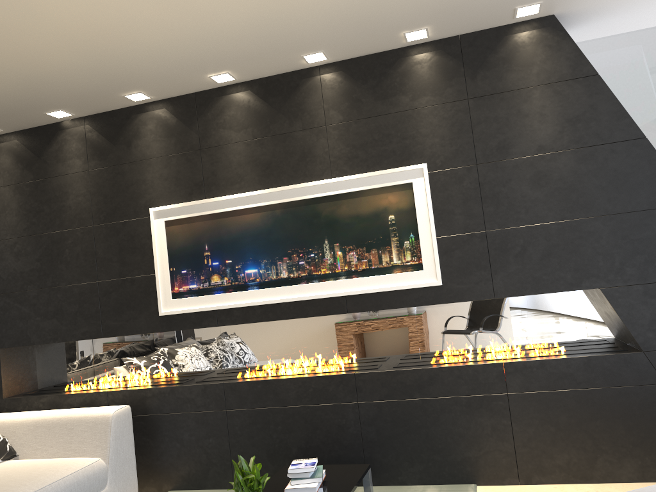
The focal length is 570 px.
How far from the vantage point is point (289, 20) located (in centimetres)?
327

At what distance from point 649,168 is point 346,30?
2.01 meters

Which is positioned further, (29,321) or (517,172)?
(29,321)

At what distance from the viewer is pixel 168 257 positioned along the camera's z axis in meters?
4.21

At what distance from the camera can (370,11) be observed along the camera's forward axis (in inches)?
129

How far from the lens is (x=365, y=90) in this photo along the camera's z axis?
3.88m

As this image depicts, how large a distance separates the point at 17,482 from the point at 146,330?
131 centimetres

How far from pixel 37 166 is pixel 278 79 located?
6.95 ft

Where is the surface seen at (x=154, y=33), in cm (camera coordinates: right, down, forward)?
(-99, -121, 325)

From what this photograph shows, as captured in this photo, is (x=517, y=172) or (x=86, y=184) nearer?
(x=517, y=172)

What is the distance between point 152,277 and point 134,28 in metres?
1.82

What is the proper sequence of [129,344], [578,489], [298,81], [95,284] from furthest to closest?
[129,344] > [95,284] > [298,81] > [578,489]

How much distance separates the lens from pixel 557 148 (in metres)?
3.55

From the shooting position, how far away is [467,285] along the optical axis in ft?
12.0

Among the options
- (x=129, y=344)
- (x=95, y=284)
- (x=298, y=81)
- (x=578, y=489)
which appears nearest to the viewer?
(x=578, y=489)

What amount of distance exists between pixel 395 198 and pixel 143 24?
6.06 ft

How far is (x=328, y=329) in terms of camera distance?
427cm

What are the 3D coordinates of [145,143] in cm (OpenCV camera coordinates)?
(-138, -78, 431)

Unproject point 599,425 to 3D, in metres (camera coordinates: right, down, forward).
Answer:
(1.64, 1.08, 3.42)

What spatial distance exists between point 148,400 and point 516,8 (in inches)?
144

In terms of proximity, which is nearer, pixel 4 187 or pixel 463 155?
pixel 463 155

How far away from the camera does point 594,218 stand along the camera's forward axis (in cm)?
348

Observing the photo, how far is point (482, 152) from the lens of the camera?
12.0 ft
